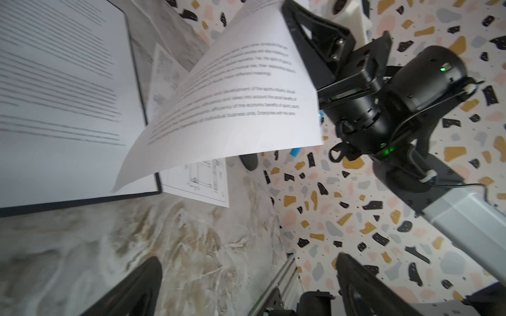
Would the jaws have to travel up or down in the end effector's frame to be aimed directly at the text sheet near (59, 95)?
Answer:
up
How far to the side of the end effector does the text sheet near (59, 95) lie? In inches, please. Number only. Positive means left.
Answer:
8.2
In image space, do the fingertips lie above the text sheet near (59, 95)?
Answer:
no
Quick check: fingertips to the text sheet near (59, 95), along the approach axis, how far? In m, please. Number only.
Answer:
0.149
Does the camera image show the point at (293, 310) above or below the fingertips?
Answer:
below
